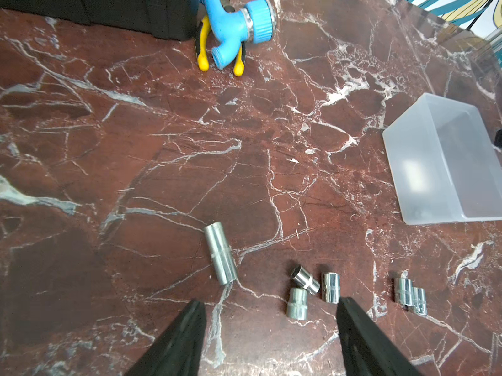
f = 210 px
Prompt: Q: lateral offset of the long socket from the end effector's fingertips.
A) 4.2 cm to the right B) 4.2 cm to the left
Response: B)

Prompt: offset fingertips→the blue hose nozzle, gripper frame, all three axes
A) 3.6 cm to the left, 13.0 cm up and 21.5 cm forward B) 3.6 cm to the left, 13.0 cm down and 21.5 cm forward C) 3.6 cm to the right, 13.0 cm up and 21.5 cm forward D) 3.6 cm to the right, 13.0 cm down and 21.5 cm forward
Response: A)

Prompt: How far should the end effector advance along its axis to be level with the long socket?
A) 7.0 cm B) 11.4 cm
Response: A)

